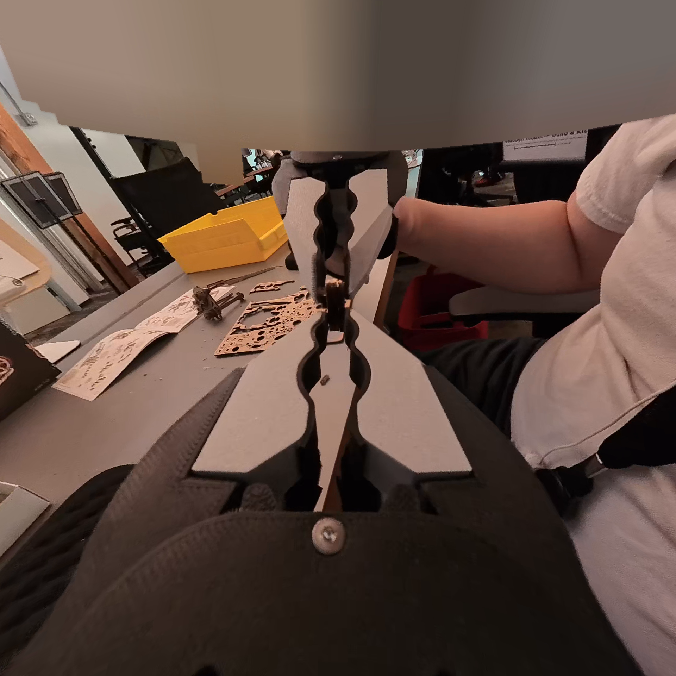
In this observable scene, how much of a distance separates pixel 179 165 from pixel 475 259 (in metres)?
1.433

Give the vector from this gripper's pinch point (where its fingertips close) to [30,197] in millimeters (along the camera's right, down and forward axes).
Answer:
(-2142, -967, 1826)

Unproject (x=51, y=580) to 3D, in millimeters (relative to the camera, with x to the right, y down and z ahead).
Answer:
(-183, 155, 181)

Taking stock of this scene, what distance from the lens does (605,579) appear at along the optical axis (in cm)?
16.6

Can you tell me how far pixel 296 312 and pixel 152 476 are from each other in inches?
13.92

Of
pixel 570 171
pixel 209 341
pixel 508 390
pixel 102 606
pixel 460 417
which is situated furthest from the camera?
pixel 570 171

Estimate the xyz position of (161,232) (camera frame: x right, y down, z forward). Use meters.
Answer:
(-0.675, -0.404, 1.082)

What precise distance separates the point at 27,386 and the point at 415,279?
122.7 centimetres

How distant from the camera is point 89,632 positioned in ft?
0.132

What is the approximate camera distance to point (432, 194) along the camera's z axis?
186.8 cm

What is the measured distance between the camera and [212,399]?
0.083 metres

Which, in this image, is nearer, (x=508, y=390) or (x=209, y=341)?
(x=508, y=390)

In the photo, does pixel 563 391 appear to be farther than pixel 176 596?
Yes

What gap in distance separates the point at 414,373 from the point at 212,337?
39.8cm

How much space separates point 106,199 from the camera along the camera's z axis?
449.0 centimetres

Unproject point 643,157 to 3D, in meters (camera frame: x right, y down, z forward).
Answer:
(0.203, -0.120, 0.188)

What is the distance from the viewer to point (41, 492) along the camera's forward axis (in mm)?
271

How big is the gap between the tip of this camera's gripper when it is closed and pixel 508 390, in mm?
289

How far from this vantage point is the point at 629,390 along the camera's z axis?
173mm

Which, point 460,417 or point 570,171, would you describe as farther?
point 570,171

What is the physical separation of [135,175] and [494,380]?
1.374 metres

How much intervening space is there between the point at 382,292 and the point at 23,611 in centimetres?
41.1

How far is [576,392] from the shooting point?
203 mm

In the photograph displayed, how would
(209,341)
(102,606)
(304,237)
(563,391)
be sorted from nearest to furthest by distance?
(102,606)
(304,237)
(563,391)
(209,341)

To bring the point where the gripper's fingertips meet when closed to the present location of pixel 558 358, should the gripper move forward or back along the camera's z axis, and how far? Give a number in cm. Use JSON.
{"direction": "forward", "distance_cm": 8.3}

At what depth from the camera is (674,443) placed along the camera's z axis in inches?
5.34

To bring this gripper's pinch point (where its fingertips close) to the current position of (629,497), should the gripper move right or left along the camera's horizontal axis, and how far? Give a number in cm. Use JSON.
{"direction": "right", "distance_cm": 16.2}
